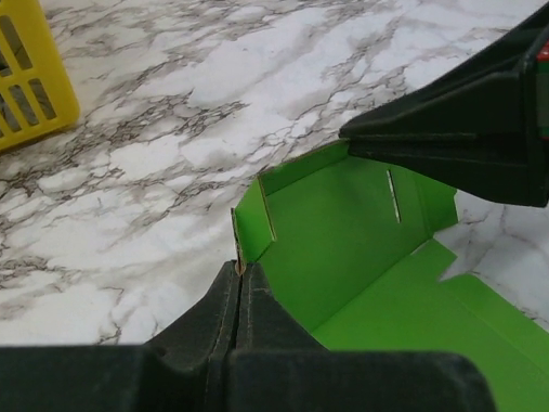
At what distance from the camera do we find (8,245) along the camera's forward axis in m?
0.30

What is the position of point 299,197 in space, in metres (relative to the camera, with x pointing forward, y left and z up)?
(0.203, -0.012, 0.004)

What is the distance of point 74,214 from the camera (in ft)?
1.03

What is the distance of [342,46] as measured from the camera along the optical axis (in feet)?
1.38

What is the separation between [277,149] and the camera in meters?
0.34

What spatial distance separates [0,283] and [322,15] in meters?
0.39

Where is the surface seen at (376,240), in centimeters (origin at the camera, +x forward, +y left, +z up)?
(24.9, -5.9, -2.0)

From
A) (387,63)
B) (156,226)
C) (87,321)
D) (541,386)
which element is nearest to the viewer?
(541,386)

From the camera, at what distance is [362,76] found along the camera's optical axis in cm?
39.2

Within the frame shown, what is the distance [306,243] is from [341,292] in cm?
4.7

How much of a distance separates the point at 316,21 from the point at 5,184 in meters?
0.33

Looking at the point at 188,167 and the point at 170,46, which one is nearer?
the point at 188,167

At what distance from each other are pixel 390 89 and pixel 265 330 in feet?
1.11

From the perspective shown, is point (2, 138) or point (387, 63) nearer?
point (2, 138)

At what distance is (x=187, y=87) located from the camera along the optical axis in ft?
1.29

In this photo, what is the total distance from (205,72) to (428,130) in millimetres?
282

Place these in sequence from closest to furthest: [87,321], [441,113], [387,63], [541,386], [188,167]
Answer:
[441,113] < [541,386] < [87,321] < [188,167] < [387,63]

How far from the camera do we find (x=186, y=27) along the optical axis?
45.4cm

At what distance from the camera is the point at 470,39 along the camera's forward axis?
42.0 cm

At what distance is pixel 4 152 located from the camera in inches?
13.96

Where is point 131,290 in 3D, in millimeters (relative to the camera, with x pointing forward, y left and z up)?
(274, 94, -55)

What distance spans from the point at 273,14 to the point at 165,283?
12.72 inches
